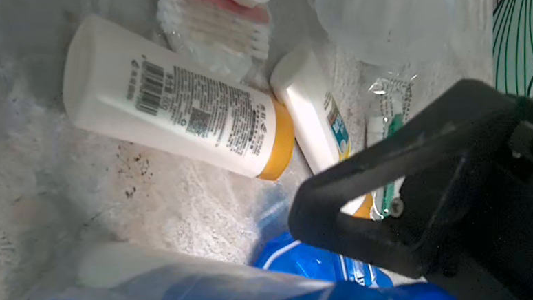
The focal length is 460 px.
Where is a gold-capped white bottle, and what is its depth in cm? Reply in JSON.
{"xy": [169, 104], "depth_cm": 19.0}
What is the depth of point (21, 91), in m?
0.170
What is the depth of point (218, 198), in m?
0.247
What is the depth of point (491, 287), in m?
0.157
